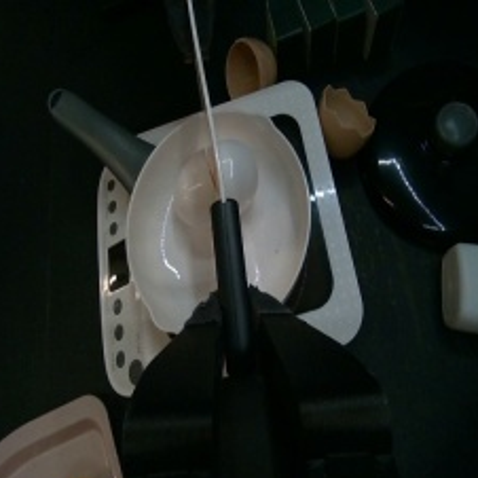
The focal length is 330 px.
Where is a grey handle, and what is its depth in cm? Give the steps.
Pixel: (121, 151)
Endpoints: (59, 89), (141, 168)
Span in pixels = √((141 − 59)² + (168 − 89)²) = 114 px
Actual span ≈ 8.7 cm
Depth = focal length × actual span / span in pixels = 330 × 8.7 / 114 = 25.2 cm
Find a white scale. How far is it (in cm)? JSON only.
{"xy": [132, 341], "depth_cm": 25.0}
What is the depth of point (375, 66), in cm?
29.9
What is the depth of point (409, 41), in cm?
30.1
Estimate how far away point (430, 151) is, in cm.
25.2
